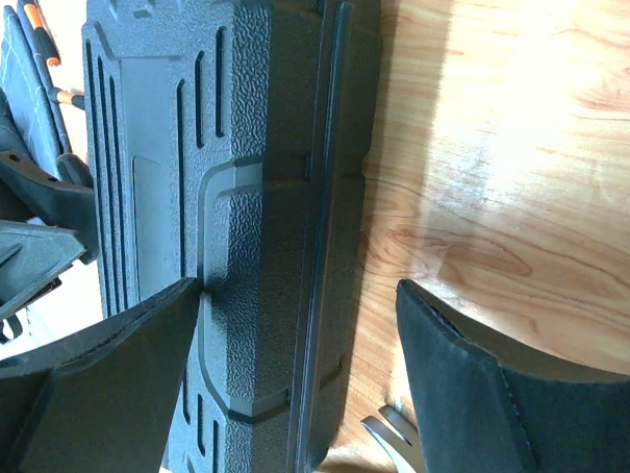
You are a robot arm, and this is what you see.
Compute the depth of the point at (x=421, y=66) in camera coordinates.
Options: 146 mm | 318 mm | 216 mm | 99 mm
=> 146 mm
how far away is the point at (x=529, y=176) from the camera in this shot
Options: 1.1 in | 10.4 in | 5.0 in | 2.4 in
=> 5.0 in
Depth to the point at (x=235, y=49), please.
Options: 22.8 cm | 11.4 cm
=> 11.4 cm
